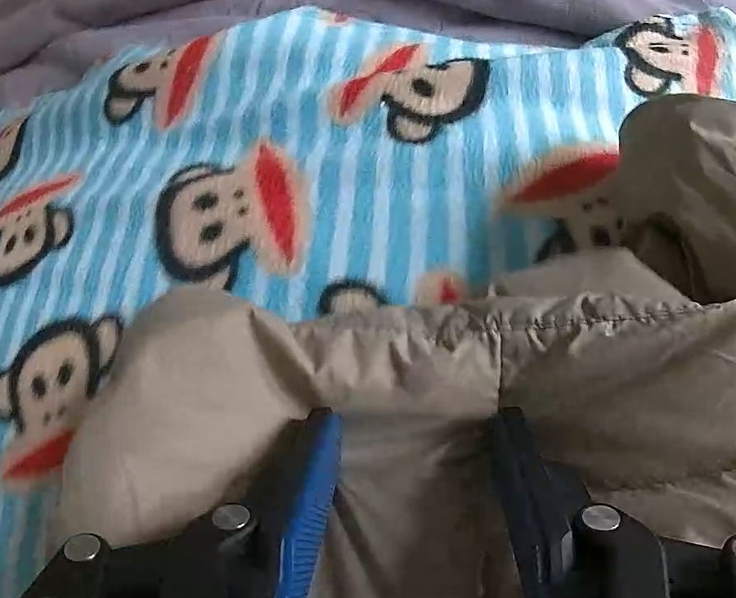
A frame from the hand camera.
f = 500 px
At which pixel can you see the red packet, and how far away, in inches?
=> Red packet not found
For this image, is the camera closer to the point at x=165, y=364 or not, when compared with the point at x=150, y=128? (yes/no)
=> Yes
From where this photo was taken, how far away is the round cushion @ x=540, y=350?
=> No round cushion in this image
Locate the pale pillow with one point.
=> Not in the image
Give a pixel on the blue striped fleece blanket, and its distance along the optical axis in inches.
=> x=97, y=191, 9.0 in
